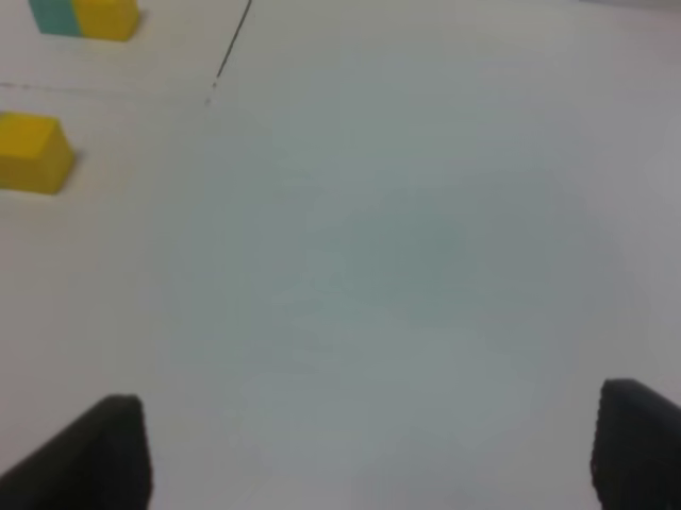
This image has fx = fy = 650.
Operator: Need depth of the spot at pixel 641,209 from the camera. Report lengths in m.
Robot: 0.469 m.
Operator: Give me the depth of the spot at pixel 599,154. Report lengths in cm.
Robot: I'd estimate 50.6 cm.
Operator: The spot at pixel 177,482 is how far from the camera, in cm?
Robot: Looks like 33.4 cm.
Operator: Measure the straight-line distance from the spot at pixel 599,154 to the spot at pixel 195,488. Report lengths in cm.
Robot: roughly 37.9 cm
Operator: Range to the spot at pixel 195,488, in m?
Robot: That's 0.333 m.
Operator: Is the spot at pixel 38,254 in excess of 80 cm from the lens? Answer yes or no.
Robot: no
